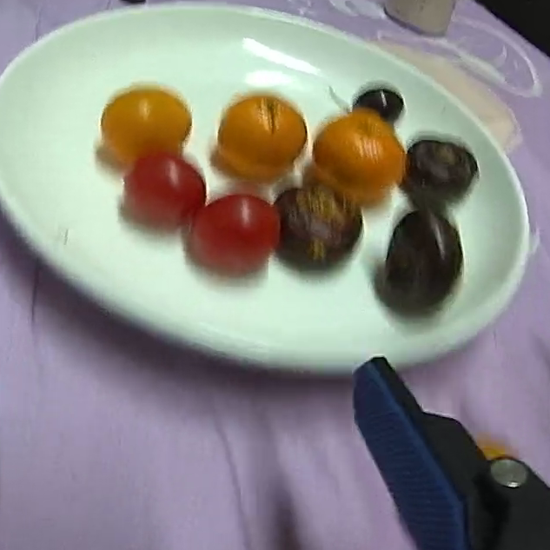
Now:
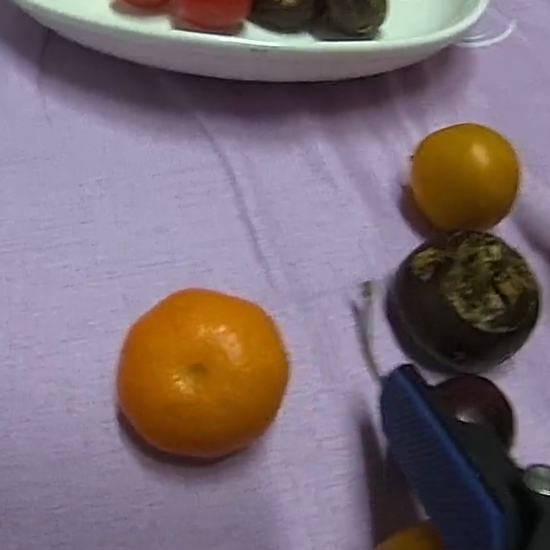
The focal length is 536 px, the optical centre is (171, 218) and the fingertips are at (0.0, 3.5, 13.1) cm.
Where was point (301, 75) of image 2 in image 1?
[320, 362]
